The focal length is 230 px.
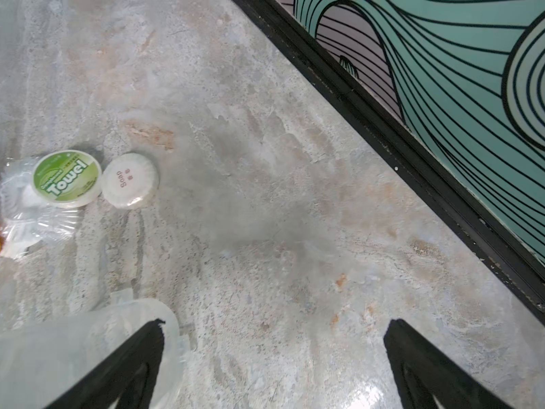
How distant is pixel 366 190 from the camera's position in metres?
0.208

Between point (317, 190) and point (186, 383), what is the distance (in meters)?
0.171

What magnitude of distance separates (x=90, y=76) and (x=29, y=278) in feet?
0.610

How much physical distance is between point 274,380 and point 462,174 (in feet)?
0.793

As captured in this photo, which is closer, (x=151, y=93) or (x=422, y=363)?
(x=422, y=363)

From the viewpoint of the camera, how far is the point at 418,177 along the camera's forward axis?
0.223 meters

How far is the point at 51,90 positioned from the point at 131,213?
6.20 inches

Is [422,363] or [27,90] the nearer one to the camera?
[422,363]

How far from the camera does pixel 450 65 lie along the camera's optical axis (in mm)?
187

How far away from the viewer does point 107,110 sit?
8.79 inches

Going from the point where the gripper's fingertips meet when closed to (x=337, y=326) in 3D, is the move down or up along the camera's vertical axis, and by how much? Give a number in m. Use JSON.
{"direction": "down", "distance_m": 0.036}

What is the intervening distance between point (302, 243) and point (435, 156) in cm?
16.9

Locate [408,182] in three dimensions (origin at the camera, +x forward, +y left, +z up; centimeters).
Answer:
(21.7, -12.8, 1.9)

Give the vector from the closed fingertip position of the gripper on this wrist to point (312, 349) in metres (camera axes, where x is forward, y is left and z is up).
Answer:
(0.075, -0.030, -0.050)

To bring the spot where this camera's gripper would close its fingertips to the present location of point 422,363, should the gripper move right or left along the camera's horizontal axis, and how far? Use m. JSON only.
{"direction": "right", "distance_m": 0.049}

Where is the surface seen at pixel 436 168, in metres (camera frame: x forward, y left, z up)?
(0.229, -0.163, 0.033)

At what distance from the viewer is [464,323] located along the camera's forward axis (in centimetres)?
17.9

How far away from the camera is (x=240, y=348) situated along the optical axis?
16.9 centimetres

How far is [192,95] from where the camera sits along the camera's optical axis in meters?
0.231

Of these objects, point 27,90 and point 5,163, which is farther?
point 27,90

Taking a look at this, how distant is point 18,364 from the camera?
0.164 meters

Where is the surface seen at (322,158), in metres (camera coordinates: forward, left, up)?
(0.215, -0.047, 0.040)

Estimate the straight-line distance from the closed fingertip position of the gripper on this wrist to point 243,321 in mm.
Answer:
88

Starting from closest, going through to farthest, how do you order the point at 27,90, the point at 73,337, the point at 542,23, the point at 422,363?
the point at 422,363
the point at 542,23
the point at 73,337
the point at 27,90

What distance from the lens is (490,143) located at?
0.194 metres

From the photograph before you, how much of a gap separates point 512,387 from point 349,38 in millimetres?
312

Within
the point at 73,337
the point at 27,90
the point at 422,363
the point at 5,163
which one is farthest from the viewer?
the point at 27,90
